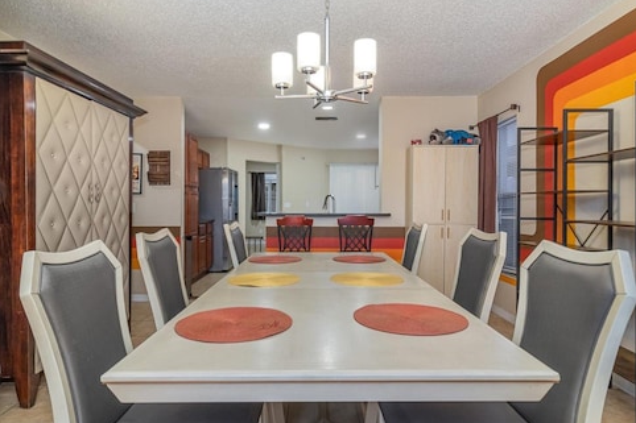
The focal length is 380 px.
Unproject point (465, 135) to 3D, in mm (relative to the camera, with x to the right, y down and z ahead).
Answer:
(1681, -877, 4398)

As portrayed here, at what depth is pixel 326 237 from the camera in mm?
4505

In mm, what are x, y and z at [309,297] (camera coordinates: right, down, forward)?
(-36, 361, 1619)

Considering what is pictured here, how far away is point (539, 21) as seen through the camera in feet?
8.90

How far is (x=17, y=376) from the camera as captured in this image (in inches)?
86.0

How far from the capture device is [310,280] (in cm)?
198

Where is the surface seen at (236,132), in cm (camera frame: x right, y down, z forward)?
(-143, -139, 673)

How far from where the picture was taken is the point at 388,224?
469 cm

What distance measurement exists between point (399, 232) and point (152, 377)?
4.07 meters

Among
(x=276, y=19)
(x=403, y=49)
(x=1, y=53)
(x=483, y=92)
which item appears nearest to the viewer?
(x=1, y=53)

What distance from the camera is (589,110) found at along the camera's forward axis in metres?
2.46

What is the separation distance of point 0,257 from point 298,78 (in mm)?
2811

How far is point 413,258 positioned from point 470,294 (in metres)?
0.71

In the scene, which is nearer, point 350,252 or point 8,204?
point 8,204

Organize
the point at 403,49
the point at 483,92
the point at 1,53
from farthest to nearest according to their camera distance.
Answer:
the point at 483,92 > the point at 403,49 > the point at 1,53

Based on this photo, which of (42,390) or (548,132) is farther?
(548,132)

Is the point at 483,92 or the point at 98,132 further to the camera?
the point at 483,92

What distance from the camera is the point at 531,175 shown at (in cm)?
347

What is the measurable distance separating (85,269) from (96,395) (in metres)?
0.37

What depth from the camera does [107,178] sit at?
3.00m

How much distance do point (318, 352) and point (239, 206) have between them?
22.0 feet

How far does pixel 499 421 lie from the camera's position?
1.16 metres

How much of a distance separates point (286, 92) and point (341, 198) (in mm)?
4544
